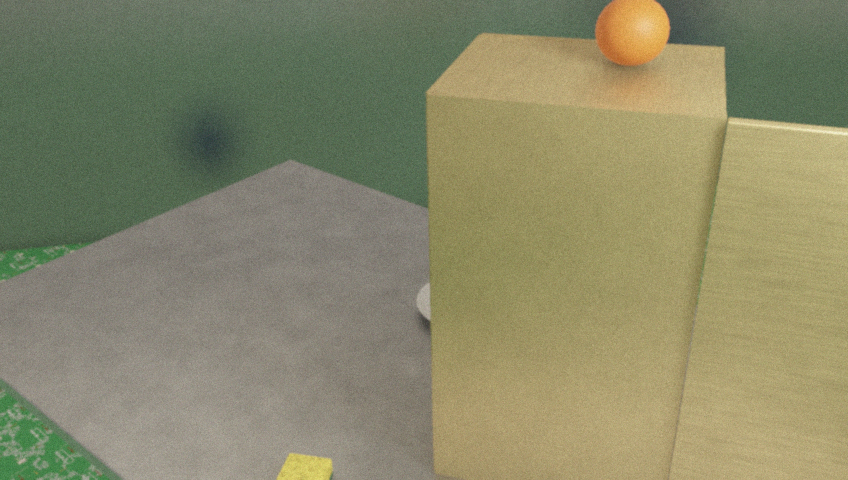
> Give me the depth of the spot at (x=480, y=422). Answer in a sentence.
That's 1058 mm.
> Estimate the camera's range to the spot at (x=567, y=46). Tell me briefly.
1013 mm from the camera.
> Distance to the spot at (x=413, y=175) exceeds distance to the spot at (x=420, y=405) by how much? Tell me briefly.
2454 mm, approximately.
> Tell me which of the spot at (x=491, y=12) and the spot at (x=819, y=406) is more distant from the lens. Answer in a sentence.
The spot at (x=491, y=12) is the more distant one.
